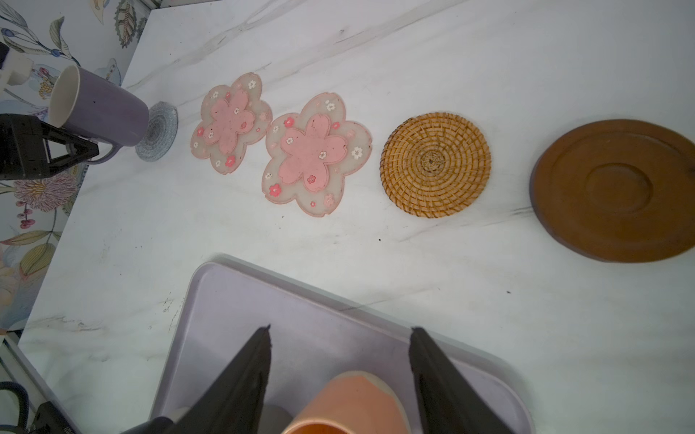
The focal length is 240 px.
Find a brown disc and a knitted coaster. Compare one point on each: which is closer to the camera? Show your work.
Brown disc: at (616, 190), depth ~ 19.4 cm
Knitted coaster: at (159, 131), depth ~ 43.7 cm
Depths: 19.4 < 43.7
Answer: brown disc
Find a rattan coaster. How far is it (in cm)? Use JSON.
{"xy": [436, 165], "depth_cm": 25.1}
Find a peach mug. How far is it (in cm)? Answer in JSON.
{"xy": [353, 401], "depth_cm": 17.7}
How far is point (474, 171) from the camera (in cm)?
23.6
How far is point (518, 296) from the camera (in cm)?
20.9
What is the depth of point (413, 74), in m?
0.284
